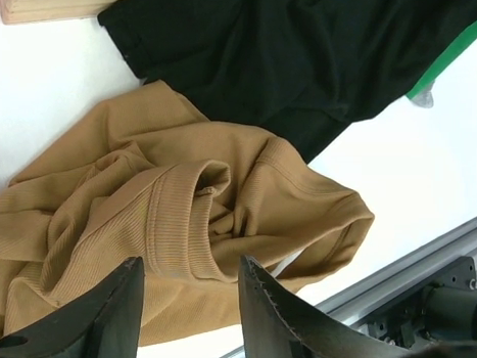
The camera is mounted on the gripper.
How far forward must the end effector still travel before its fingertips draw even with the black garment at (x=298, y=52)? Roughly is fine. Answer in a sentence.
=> In the gripper's forward direction, the gap from the tips to the black garment at (x=298, y=52) measures 0.23 meters.
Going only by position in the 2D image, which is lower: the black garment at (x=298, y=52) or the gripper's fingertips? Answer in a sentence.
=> The gripper's fingertips are lower in the 2D image.
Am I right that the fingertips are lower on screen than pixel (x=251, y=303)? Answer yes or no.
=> No.
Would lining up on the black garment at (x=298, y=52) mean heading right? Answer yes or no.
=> Yes.
